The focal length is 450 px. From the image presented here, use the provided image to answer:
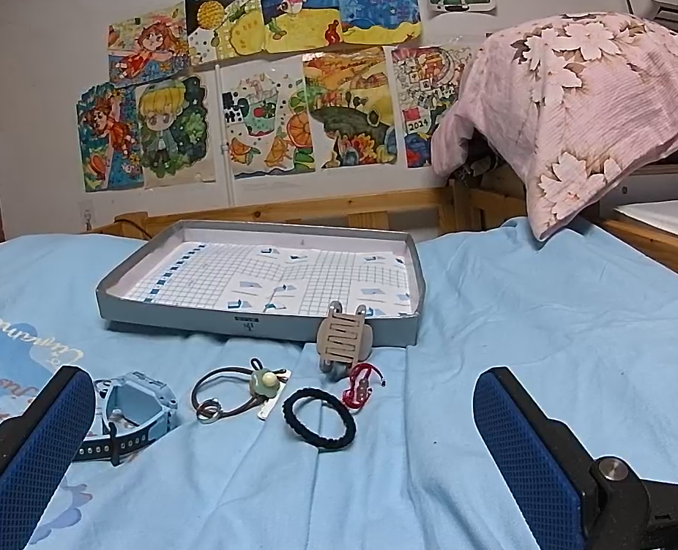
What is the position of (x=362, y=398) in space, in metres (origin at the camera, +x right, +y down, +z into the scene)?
(0.018, 0.091, 0.325)

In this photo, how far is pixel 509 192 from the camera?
37.40 inches

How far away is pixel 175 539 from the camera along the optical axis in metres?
0.191

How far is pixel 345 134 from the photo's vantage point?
1310 millimetres

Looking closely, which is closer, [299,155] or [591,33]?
[591,33]

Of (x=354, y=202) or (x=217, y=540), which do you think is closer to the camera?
(x=217, y=540)

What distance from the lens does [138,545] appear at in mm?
181

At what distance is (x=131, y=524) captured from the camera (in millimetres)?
195

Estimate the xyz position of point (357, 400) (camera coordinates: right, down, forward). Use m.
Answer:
(0.015, 0.092, 0.324)

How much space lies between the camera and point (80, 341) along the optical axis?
426mm

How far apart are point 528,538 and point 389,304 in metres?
0.347

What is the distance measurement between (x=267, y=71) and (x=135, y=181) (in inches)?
22.40

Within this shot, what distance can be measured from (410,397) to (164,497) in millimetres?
170

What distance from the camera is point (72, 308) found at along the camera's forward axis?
1.551 feet

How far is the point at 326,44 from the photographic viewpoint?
4.066 ft

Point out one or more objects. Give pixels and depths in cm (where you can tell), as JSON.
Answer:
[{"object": "green-yellow charm", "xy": [265, 382], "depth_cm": 34.3}, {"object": "grey shallow tray", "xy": [204, 315], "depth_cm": 43.1}, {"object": "light-blue watch", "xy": [135, 407], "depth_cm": 29.8}, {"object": "black braided hair tie", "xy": [319, 419]}, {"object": "pink floral cloth", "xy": [592, 99], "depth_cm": 52.3}]

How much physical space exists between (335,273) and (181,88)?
41.59 inches

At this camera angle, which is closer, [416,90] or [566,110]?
[566,110]
